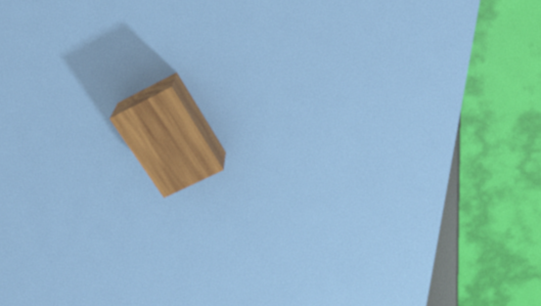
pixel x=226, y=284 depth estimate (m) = 0.42
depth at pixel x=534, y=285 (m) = 1.56
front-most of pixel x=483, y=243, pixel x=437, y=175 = pixel x=437, y=175
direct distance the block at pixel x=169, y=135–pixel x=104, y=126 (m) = 0.04
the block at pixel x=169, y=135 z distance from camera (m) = 0.35
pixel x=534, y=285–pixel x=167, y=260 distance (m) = 1.35
